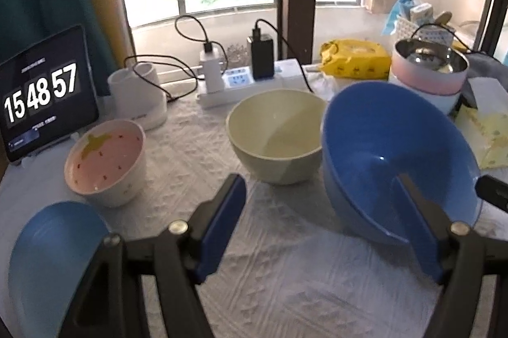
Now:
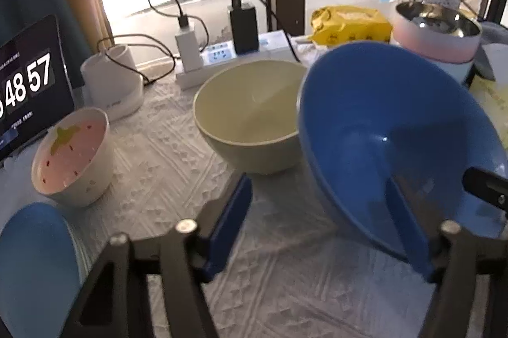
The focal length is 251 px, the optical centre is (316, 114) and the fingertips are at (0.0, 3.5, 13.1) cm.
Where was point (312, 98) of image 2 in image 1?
[330, 126]
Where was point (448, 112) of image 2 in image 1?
[436, 140]
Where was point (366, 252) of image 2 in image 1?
[366, 247]
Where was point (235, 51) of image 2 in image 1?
[252, 77]
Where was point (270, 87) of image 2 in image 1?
[288, 112]
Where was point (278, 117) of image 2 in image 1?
[299, 138]
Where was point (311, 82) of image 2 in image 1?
[330, 114]
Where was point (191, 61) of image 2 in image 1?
[214, 84]
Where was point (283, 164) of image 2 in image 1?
[301, 176]
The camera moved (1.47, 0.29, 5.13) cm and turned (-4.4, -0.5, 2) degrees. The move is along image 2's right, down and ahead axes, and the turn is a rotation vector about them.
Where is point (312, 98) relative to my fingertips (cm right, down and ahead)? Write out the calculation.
Same point in image 1: (330, 126)
Lens distortion: small
Corrected for the turn = (330, 126) rotated by (4.4, 0.5, -2) degrees = (332, 106)
Parallax in x = 332 − 312 = 20 px
Pixels from centre = 332 − 316 = 16 px
Depth = (focal length × move right − pixels from centre × move ahead) / parallax = (251 × 1.47 − 16 × 5.13) / 20 = (368.97 − 82.08) / 20 = 286.89 / 20 = 14.3 cm
Right of the camera = (x − centre x) × depth / focal length = (312 − 316) × 14.3 / 251 = -0.2 cm
Down from the camera = (y − centre y) × depth / focal length = (98 − 114) × 14.3 / 251 = -0.9 cm
From the fingertips = (right, down, depth) − fingertips = (-0.2, -0.9, 14.3) − (0.0, 3.5, 13.1) = (-0.2, -4.4, 1.2) cm
Between the fingers? no
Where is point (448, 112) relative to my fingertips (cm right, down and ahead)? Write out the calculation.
Same point in image 1: (436, 140)
Lens distortion: too large to triangulate
Depth by eye ≈ 19.5 cm
Right of the camera ≈ 11.4 cm
Down from the camera ≈ -0.2 cm
From the fingertips = (right, down, depth) − fingertips = (11.4, -0.2, 19.5) − (0.0, 3.5, 13.1) = (11.4, -3.7, 6.4) cm
Between the fingers? no
